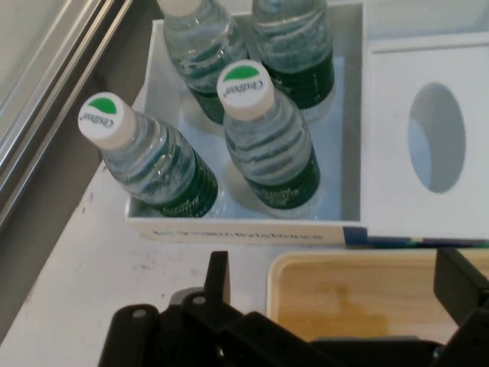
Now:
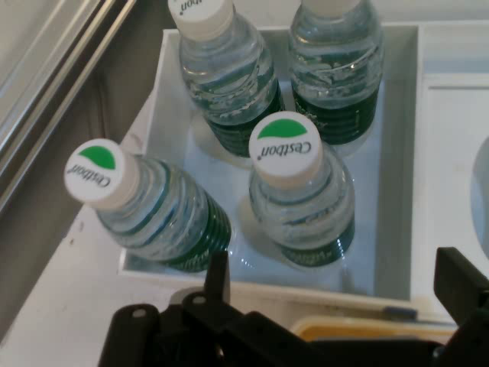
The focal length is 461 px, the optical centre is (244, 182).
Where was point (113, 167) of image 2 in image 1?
[115, 112]
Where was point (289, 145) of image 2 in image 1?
[246, 84]
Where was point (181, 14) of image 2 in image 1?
out of view
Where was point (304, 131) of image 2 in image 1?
[257, 72]
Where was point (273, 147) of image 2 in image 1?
[235, 87]
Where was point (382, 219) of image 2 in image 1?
[346, 171]
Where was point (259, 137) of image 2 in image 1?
[224, 80]
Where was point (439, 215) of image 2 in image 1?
[383, 153]
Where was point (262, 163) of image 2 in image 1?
[226, 98]
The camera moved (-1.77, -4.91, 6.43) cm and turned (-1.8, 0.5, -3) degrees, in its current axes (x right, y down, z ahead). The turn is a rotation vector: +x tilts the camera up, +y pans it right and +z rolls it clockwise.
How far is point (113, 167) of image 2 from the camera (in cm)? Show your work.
Same point in image 1: (115, 112)
Lens distortion: small
With the camera's turn undone = (115, 112) rotated by (1.8, -0.5, 3) degrees = (114, 90)
Parallax in y = 90 - 167 = -77 px
Pixels from centre = 90 - 182 = -92 px
Depth = (focal length × move down - pixels from centre × move ahead) / parallax = (461 × (-4.91) - (-92) × 6.43) / (-77) = (-2263.51 - (-591.56)) / (-77) = -1671.95 / (-77) = 21.7 cm
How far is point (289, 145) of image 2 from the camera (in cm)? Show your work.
Same point in image 1: (246, 84)
Lens distortion: small
With the camera's turn undone = (246, 84) rotated by (1.8, -0.5, 3) degrees = (248, 69)
Parallax in y = 69 - 145 = -76 px
Pixels from centre = 69 - 182 = -113 px
Depth = (focal length × move down - pixels from centre × move ahead) / parallax = (461 × (-4.91) - (-113) × 6.43) / (-76) = (-2263.51 - (-726.59)) / (-76) = -1536.92 / (-76) = 20.2 cm
